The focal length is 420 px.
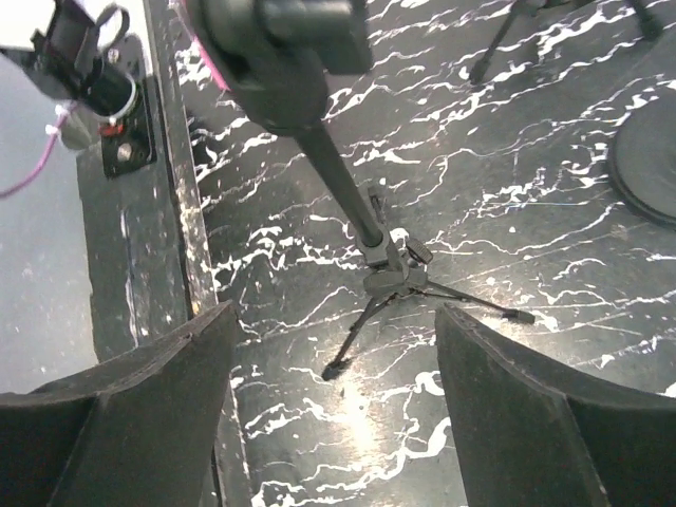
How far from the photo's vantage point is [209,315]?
127mm

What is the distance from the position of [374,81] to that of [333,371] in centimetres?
29.4

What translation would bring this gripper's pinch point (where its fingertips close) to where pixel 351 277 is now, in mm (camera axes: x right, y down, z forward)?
(13, -1, 240)

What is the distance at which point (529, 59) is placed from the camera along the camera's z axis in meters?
0.389

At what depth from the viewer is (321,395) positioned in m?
0.371

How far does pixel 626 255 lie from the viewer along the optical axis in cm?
33.0

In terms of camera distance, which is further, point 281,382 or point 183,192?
point 183,192

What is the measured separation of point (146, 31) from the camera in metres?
0.547

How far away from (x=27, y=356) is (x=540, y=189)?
0.575 metres

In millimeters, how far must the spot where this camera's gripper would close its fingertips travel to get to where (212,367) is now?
47

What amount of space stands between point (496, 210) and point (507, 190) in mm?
21

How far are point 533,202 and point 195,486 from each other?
34.3 cm

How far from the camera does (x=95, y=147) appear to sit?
0.519 meters

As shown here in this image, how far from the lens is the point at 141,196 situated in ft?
1.587

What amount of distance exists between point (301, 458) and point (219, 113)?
0.377 metres

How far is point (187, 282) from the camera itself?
17.45 inches

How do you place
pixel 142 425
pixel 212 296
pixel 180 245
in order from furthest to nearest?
pixel 180 245 > pixel 212 296 > pixel 142 425

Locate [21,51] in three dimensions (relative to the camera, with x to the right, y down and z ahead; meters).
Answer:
(-0.296, -0.193, 0.383)

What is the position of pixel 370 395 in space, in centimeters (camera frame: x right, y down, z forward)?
(2.8, 12.0, 36.0)

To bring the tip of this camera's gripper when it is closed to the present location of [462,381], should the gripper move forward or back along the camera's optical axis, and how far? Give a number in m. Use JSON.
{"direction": "back", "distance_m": 0.036}

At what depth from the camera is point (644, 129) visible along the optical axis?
33.4cm

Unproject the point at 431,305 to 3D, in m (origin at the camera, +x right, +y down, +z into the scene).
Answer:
(0.081, 0.042, 0.363)

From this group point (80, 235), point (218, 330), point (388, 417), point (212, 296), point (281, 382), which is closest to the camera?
point (218, 330)

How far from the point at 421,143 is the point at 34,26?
37.0 centimetres

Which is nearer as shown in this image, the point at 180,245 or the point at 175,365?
the point at 175,365

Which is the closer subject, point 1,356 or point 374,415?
point 374,415

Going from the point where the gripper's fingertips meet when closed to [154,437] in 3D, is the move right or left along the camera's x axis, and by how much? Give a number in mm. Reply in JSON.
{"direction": "left", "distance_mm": 36}
